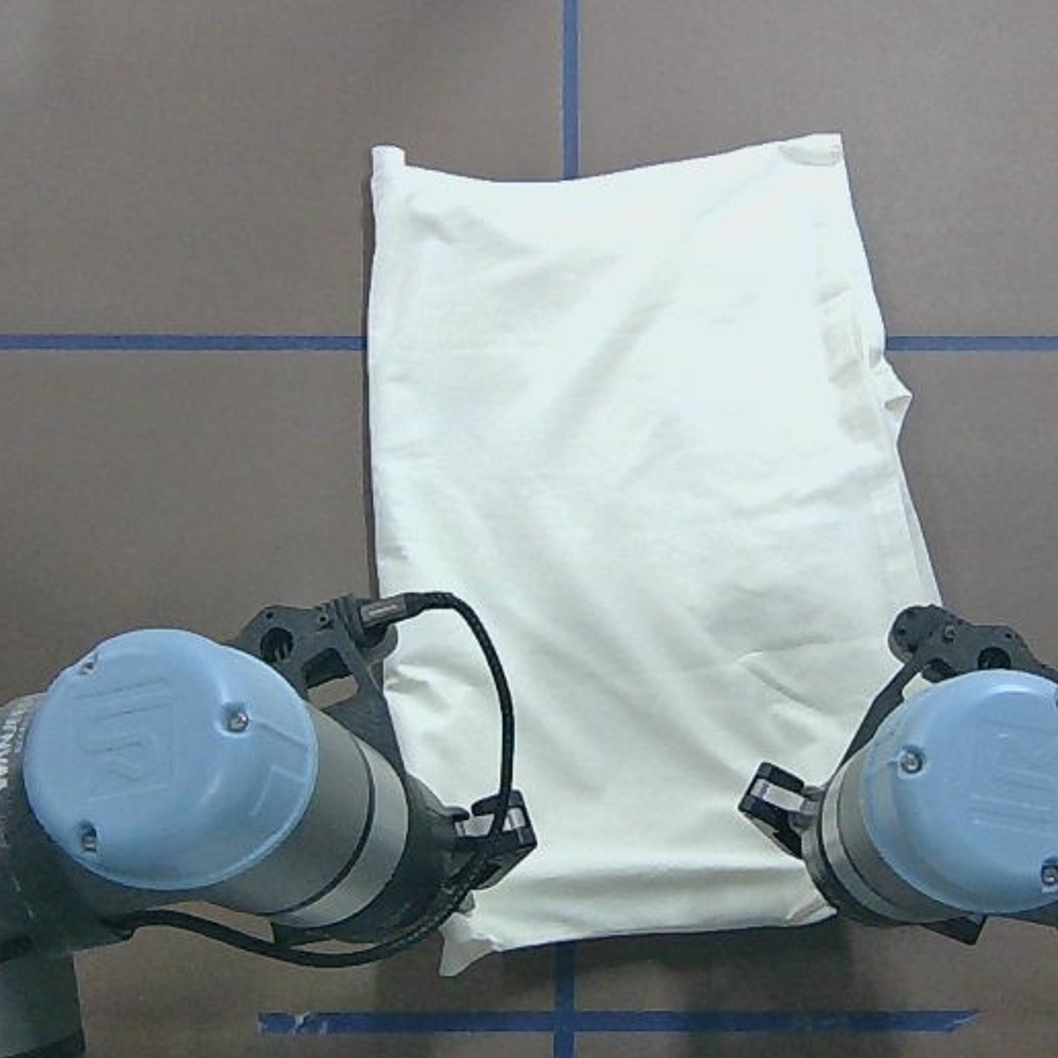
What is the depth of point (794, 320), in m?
0.90
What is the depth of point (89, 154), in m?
0.94
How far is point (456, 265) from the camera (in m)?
0.89
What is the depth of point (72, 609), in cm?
83.3
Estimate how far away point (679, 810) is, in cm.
78.3
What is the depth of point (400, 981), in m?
0.76
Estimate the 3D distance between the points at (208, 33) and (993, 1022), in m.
0.80
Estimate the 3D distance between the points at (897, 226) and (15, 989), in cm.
69.5
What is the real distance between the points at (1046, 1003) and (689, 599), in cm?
28.9
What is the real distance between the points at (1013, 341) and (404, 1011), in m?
0.54
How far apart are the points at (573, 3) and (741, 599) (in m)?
0.44
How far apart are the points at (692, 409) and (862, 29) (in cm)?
31.3
